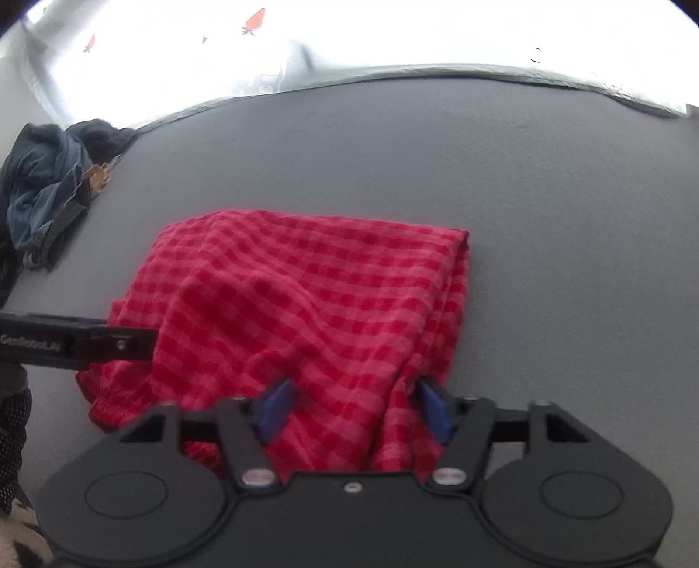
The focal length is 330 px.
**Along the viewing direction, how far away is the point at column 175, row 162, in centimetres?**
40.9 centimetres

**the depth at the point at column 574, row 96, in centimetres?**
33.6 centimetres

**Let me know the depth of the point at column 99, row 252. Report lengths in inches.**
12.8 inches

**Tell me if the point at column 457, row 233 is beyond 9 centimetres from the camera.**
yep

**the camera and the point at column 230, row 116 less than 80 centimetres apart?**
yep

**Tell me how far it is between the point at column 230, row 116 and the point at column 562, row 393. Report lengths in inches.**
23.5 inches

